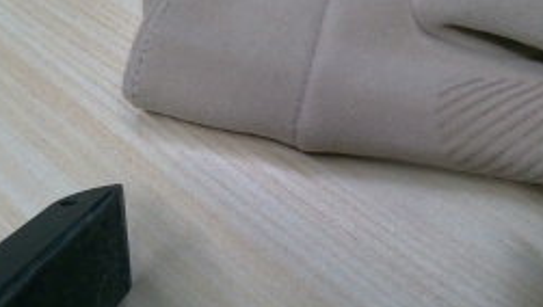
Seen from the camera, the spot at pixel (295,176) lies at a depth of 109 mm.
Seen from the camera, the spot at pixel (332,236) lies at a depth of 102 mm.
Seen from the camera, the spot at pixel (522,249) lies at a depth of 98 mm.
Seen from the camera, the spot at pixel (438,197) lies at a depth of 107 mm.
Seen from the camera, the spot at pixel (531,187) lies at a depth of 106 mm.
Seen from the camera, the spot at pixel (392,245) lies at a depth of 101 mm.
